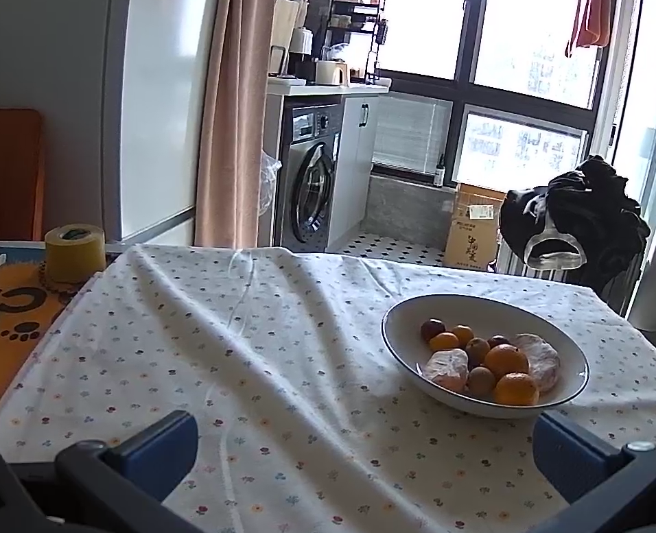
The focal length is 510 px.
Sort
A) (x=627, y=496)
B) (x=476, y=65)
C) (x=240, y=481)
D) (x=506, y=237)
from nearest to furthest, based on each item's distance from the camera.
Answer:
(x=627, y=496) → (x=240, y=481) → (x=506, y=237) → (x=476, y=65)

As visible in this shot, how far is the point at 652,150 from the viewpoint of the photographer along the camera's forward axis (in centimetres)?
151.1

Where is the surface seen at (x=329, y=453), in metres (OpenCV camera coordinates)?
(-0.001, 0.136, 0.356)

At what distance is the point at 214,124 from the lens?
136.2 centimetres

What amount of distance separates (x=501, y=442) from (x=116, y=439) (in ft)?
1.016

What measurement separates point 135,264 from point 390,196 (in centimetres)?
260.2

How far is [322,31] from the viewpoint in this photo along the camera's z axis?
287.5cm

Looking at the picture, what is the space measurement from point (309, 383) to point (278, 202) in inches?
59.61

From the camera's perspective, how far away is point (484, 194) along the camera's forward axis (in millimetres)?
2734

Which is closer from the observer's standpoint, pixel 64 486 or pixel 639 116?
pixel 64 486

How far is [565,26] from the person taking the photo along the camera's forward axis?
2.496 m

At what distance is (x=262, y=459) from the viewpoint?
353mm

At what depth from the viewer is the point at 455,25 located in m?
2.773

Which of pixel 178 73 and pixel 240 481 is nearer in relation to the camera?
pixel 240 481

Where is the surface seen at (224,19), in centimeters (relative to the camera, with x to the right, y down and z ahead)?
(-29.0, -67.0, 125.4)

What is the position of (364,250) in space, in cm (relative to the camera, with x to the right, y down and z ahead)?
(20.6, -9.3, 288.0)

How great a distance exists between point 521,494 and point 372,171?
2.923 metres

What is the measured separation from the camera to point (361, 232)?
10.288 ft

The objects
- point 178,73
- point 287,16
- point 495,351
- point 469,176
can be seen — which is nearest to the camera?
point 495,351

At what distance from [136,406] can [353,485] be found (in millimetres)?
185

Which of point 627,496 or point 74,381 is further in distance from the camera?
point 74,381

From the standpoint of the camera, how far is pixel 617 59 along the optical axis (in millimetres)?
2160

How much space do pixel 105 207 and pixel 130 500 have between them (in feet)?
3.748
